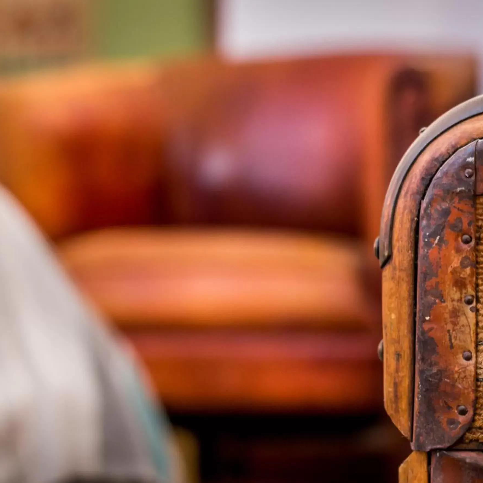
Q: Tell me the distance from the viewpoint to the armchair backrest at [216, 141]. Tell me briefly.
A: The camera is 2.28 meters from the armchair backrest at [216, 141].
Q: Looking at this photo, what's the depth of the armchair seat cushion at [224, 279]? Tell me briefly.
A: The depth is 1.85 meters.
